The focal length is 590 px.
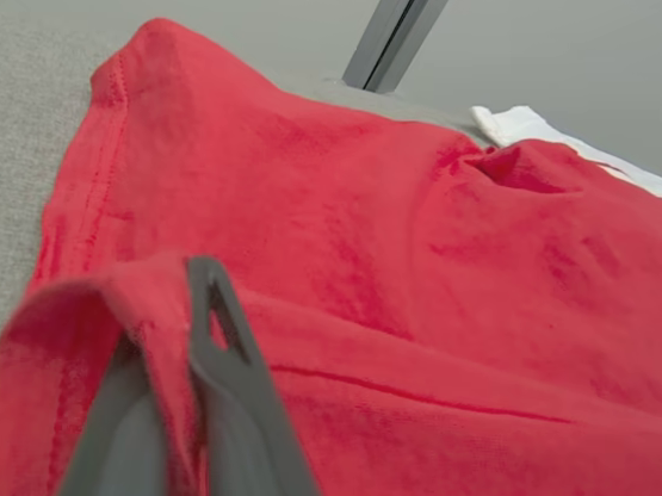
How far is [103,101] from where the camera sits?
20.8cm

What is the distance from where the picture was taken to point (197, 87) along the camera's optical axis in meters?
0.197

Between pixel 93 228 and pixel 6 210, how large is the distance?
2.8cm

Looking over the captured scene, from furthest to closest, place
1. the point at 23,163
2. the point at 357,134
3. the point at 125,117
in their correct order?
the point at 357,134, the point at 125,117, the point at 23,163

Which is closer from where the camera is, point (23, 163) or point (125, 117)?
point (23, 163)

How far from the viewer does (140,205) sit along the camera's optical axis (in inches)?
6.53

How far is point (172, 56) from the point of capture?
20.5 cm

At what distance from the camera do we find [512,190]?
0.259 meters

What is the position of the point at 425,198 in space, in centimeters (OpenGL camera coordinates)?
(3.6, 2.0, -24.0)

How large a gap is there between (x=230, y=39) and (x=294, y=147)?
16.69 inches

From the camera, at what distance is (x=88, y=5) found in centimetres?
54.0

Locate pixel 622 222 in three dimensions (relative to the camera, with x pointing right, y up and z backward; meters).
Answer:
(0.116, 0.011, -0.266)

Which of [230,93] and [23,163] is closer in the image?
[23,163]

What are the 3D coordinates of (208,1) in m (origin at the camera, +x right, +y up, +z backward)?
(-0.120, 0.247, -0.564)

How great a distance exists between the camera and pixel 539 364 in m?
0.194

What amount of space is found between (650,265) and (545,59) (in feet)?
1.610

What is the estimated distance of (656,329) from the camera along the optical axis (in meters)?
0.226

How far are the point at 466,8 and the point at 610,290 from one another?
0.476m

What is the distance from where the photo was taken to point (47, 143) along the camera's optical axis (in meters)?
0.186

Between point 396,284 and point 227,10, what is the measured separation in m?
0.475

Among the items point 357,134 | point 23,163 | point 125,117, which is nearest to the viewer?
point 23,163

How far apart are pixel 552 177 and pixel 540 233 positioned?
0.141ft
